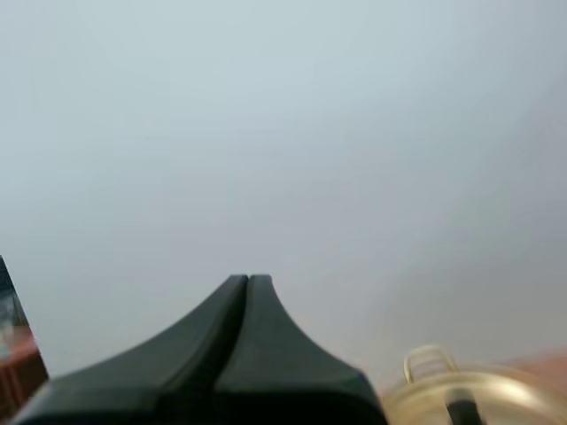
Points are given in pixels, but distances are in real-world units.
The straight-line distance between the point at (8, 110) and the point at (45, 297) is 284 millimeters.
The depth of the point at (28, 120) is 499 millimeters.
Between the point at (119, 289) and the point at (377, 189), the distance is 402 millimeters.
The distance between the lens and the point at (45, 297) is 524 millimeters.
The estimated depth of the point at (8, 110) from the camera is 499 millimeters.
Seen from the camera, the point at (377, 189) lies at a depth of 462 millimeters.
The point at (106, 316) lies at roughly 514 millimeters from the camera.
